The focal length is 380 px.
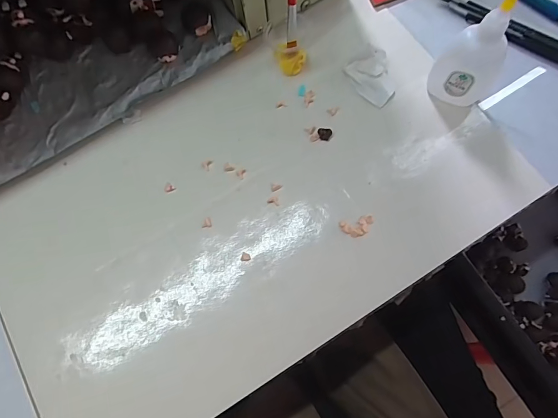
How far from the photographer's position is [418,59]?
1.043ft

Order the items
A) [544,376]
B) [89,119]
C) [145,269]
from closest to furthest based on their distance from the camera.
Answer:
[145,269] → [89,119] → [544,376]

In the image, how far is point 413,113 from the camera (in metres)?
0.307

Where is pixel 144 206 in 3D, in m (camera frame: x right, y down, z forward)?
(-0.106, -0.002, 0.297)

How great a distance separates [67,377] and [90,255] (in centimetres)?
8.6

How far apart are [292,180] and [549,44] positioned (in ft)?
0.774

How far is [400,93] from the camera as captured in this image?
312 millimetres

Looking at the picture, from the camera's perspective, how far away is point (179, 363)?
0.268 m

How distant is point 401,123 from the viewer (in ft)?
1.002

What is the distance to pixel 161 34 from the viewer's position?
0.310 metres

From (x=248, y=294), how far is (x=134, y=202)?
11.6cm

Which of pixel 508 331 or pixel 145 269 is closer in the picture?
pixel 145 269

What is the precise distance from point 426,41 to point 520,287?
1.296 feet

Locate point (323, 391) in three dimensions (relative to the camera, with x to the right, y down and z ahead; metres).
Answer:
(0.052, 0.215, 0.444)

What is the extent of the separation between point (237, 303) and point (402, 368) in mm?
234

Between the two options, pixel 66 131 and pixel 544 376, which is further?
pixel 544 376

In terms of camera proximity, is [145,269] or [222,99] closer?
[145,269]

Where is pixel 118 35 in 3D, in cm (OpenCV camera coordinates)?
(-13.3, -14.3, 31.2)

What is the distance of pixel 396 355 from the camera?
0.414 m

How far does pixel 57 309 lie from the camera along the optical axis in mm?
275

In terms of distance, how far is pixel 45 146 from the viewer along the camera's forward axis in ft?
0.995

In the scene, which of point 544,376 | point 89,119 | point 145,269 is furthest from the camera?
point 544,376
